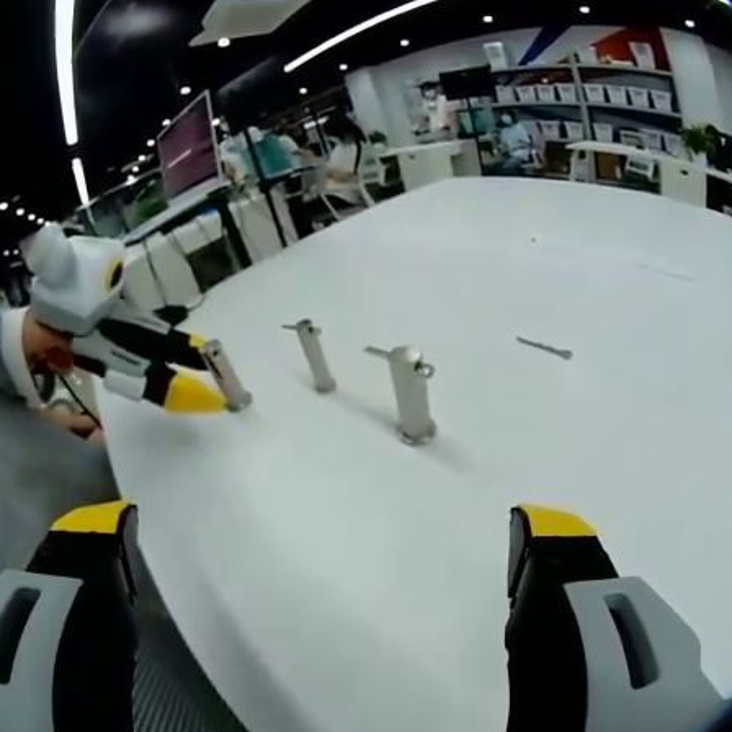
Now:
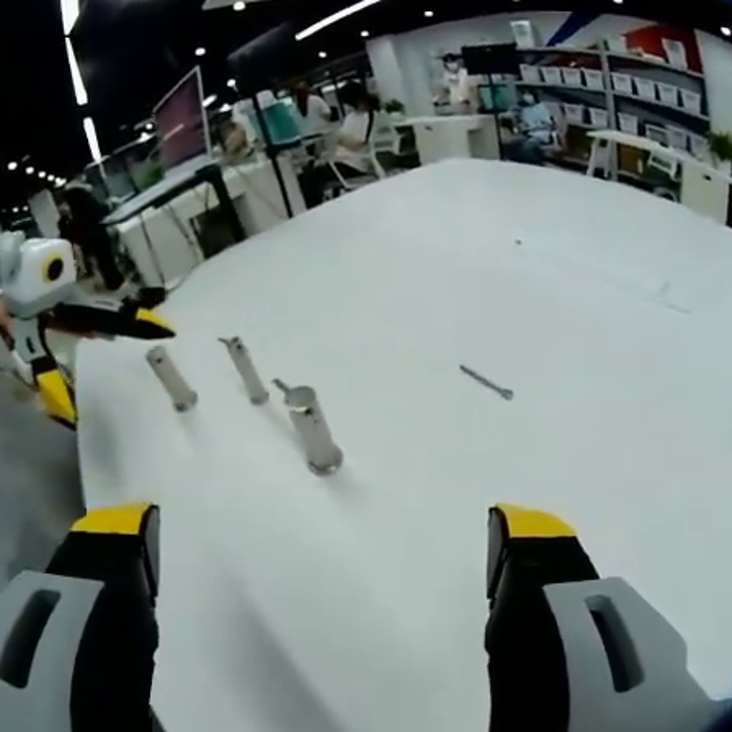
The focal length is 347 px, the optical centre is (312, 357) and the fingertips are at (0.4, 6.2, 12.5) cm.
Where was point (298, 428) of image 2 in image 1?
[398, 392]
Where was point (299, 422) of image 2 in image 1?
[403, 383]
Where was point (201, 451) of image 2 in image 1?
[271, 441]
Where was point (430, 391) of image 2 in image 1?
[496, 361]
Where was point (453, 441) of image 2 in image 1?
[531, 399]
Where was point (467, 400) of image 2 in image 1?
[531, 365]
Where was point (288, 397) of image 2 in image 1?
[390, 357]
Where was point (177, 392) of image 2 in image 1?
[230, 393]
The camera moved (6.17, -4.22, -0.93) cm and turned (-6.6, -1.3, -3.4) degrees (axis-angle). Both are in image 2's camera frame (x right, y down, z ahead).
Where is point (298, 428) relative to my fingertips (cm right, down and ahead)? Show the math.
In image 1: (398, 392)
Lens distortion: small
Without the rotation = (398, 392) rotated by (6.6, 1.3, 3.4) degrees = (405, 357)
Shift in x = 405 - 298 = 107 px
Pixels from centre = 405 - 312 = 93 px
Depth = (focal length * move right - pixels from centre * move ahead) / shift = (347 * 6.17 - 93 * (-0.93)) / 107 = (2140.99 - (-86.49)) / 107 = 2227.48 / 107 = 20.8 cm
Right of the camera = (x - centre x) * depth / focal length = (298 - 312) * 20.8 / 347 = -0.8 cm
Down from the camera = (y - centre y) * depth / focal length = (428 - 357) * 20.8 / 347 = 4.3 cm
Offset = (right, down, depth) - fingertips = (-0.8, 4.3, 20.8) - (0.4, 6.2, 12.5) = (-1.2, -1.9, 8.3) cm
Between the fingers? no
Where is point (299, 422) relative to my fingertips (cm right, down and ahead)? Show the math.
In image 1: (403, 383)
Lens distortion: small
Without the rotation = (403, 383) rotated by (6.6, 1.3, 3.4) degrees = (411, 349)
Shift in x = 411 - 299 = 112 px
Pixels from centre = 411 - 312 = 99 px
Depth = (focal length * move right - pixels from centre * move ahead) / shift = (347 * 6.17 - 99 * (-0.93)) / 112 = (2140.99 - (-92.07)) / 112 = 2233.06 / 112 = 19.9 cm
Right of the camera = (x - centre x) * depth / focal length = (299 - 312) * 19.9 / 347 = -0.7 cm
Down from the camera = (y - centre y) * depth / focal length = (422 - 357) * 19.9 / 347 = 3.7 cm
Offset = (right, down, depth) - fingertips = (-0.7, 3.7, 19.9) - (0.4, 6.2, 12.5) = (-1.1, -2.5, 7.4) cm
Between the fingers? no
